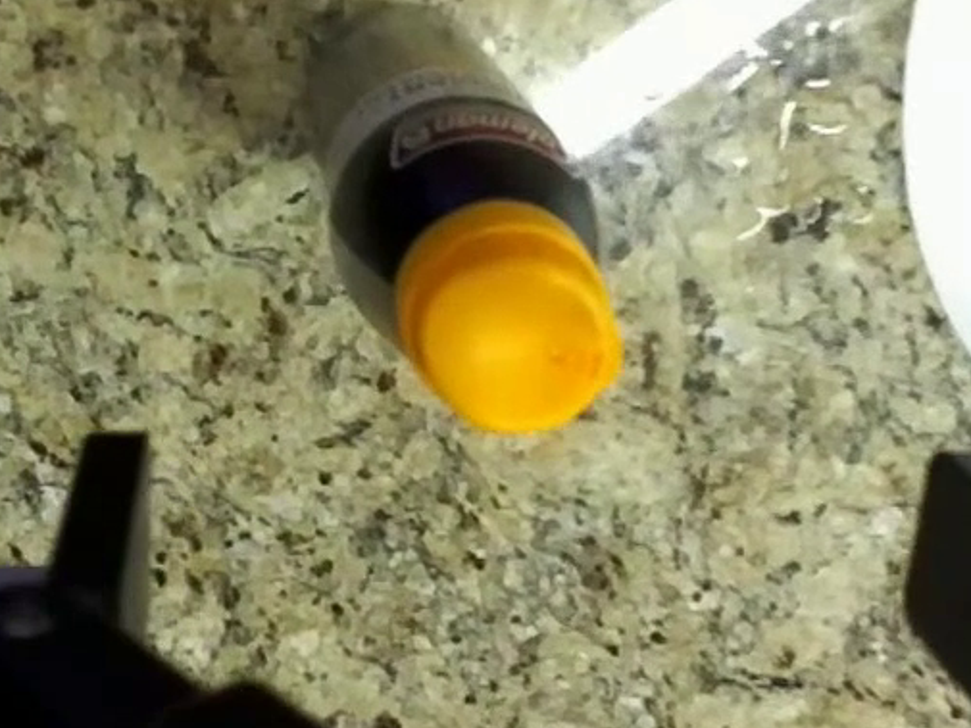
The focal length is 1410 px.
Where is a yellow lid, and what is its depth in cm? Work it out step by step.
Position in the image: (504, 300)
Edges: (439, 221), (576, 413)
Span in the image = √((576 − 439)² + (413 − 221)²) = 236 px
True span ≈ 3.8 cm
Distance from the camera = focal length × true span ÷ span in the image = 1410 × 3.8 ÷ 236 = 22.7 cm
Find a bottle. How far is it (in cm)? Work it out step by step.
Position in the image: (462, 200)
Edges: (349, 286), (562, 149)
Span in the image = √((562 − 349)² + (286 − 149)²) = 253 px
True span ≈ 4.6 cm
Distance from the camera = focal length × true span ÷ span in the image = 1410 × 4.6 ÷ 253 = 25.6 cm
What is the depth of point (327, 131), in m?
0.327
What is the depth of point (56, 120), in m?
0.406
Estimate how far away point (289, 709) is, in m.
0.096
